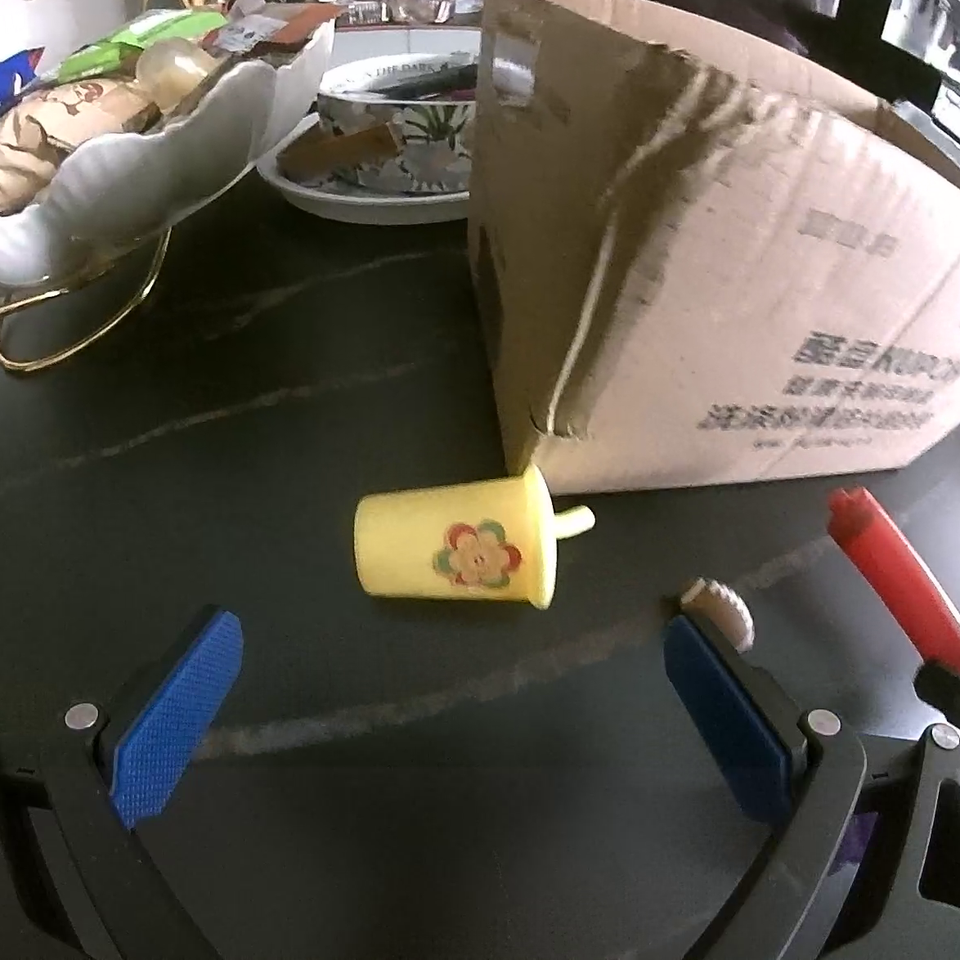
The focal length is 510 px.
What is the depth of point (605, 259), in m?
0.09
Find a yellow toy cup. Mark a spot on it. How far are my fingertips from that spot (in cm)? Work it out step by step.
Where the fingertips would meet: pixel (450, 598), depth ≈ 13.1 cm
Yellow toy cup: pixel (460, 540), depth ≈ 13.8 cm
Ahead = object depth - fingertip depth = 13.8 - 13.1 = 0.7 cm
Right of the fingertips ≈ 0.3 cm
Down from the fingertips ≈ -1.4 cm
Straight-line distance = sqrt(ahead^2 + right^2 + down^2) = sqrt(0.7^2 + 0.3^2 + (-1.4)^2) = 1.6 cm
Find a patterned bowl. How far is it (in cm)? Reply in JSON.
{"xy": [433, 164], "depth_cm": 25.5}
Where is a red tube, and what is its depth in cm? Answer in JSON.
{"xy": [860, 526], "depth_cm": 13.9}
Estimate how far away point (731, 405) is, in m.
0.13
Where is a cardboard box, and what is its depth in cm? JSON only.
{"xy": [728, 271], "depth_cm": 8.9}
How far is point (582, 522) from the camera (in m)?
0.16
